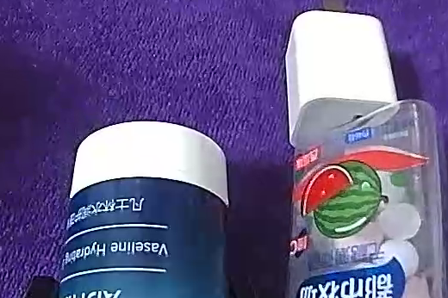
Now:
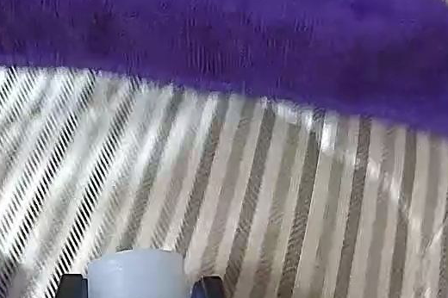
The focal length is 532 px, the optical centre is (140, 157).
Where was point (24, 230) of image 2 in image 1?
out of view
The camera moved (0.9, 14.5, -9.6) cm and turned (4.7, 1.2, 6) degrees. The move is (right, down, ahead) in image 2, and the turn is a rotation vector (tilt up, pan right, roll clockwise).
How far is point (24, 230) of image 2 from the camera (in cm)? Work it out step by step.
Same point in image 1: out of view, so can't triangulate
Estimated depth ≈ 16.1 cm
